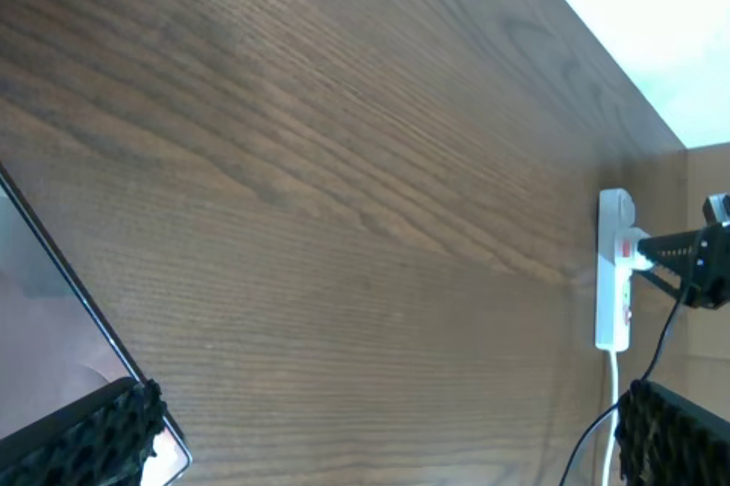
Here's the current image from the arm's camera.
(1) Along the gripper's forward direction, how far do the fingertips have left to the phone in cm? Number only.
Solution: 7.9
(2) Does reaching the phone mean moving the hand left or right?
Solution: left
